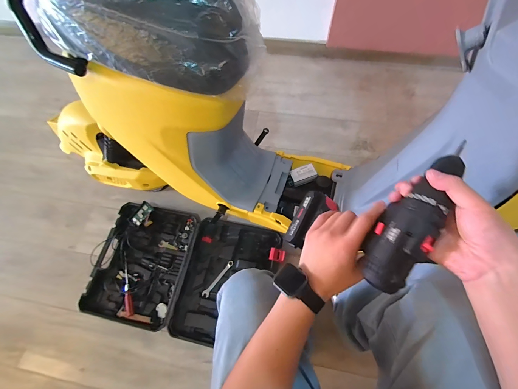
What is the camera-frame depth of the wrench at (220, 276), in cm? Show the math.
Edges: (232, 261), (202, 297)
Actual size across the view ≈ 16.9 cm
Apparent size = √((232 − 202)² + (297 − 261)²) = 47 px
Focal length ≈ 240 px
Depth = focal length × actual size / apparent size = 240 × 16.9 / 47 = 86.3 cm
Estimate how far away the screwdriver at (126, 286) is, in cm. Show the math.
Edges: (125, 257), (129, 318)
Actual size across the view ≈ 21.6 cm
Apparent size = √((129 − 125)² + (318 − 257)²) = 61 px
Depth = focal length × actual size / apparent size = 240 × 21.6 / 61 = 85.0 cm
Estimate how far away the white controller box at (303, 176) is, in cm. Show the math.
Edges: (289, 183), (317, 173)
Actual size across the view ≈ 9.7 cm
Apparent size = √((317 − 289)² + (183 − 173)²) = 30 px
Depth = focal length × actual size / apparent size = 240 × 9.7 / 30 = 77.6 cm
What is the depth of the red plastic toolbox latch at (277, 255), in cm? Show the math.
Edges: (269, 253), (284, 257)
Actual size across the view ≈ 5.7 cm
Apparent size = √((284 − 269)² + (257 − 253)²) = 16 px
Depth = focal length × actual size / apparent size = 240 × 5.7 / 16 = 85.5 cm
